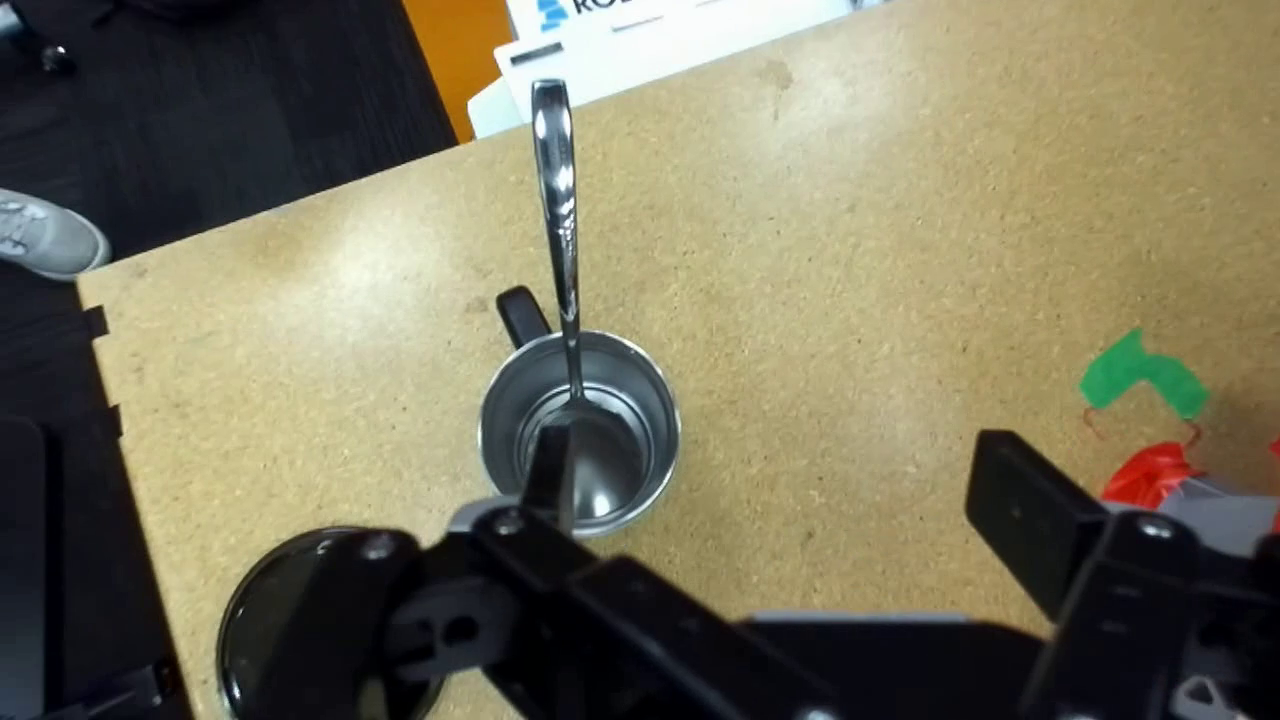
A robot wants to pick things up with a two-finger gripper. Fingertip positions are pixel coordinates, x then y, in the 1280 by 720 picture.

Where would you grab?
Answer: [[457, 149], [642, 255]]

